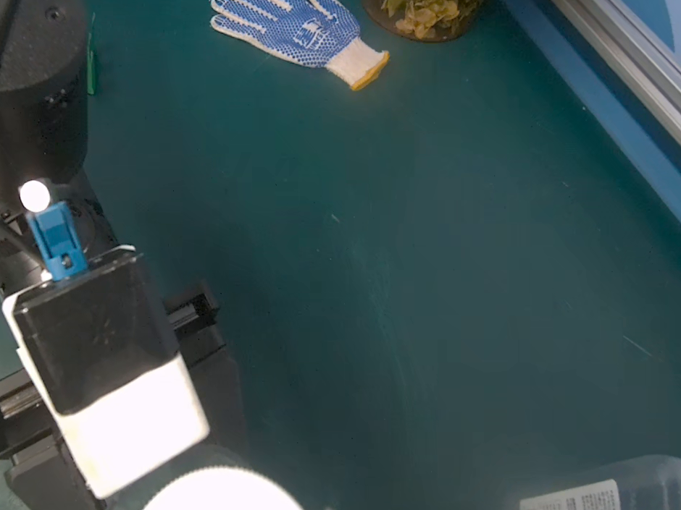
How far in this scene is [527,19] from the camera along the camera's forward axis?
72.1 cm

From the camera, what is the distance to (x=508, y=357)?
1.506ft

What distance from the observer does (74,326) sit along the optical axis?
93 millimetres

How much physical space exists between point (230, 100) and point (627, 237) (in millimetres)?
416

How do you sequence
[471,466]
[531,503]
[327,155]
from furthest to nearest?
1. [327,155]
2. [471,466]
3. [531,503]

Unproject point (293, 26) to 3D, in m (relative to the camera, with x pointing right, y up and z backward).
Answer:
(-0.063, 0.261, -0.619)

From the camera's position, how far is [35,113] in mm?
127

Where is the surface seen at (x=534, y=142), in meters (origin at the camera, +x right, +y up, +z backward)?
(0.197, 0.111, -0.613)

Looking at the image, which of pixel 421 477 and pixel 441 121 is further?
pixel 441 121

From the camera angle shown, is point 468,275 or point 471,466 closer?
point 471,466

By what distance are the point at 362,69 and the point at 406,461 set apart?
0.404m

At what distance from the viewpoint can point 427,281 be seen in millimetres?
478

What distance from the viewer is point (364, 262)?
0.469 metres

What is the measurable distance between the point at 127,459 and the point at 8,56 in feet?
0.351

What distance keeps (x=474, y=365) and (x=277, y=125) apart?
0.955 ft

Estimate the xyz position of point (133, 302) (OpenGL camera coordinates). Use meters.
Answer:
(-0.046, -0.009, -0.100)

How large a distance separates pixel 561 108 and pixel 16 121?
0.638 m

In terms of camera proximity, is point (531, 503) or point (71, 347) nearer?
point (71, 347)

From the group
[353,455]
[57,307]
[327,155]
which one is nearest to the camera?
[57,307]

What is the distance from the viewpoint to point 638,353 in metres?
0.498

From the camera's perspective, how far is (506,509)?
37.4cm

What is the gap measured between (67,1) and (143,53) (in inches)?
18.08

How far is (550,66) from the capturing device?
697mm
